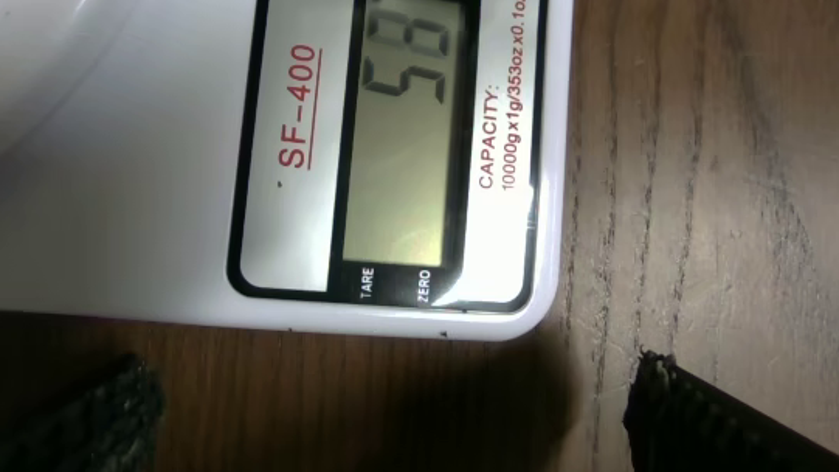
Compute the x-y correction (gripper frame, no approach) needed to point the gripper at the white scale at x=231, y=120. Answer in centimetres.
Left by 2.9 centimetres; up by 4.7 centimetres.

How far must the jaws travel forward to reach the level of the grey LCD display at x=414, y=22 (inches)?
Approximately 1.3 inches.

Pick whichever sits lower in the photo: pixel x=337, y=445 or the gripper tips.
Pixel x=337, y=445.

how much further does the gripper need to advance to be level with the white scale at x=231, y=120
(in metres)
Approximately 0.017 metres.

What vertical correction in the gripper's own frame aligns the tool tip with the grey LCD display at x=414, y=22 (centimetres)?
Up by 6.2 centimetres.

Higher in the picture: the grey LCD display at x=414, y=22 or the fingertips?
The grey LCD display at x=414, y=22.

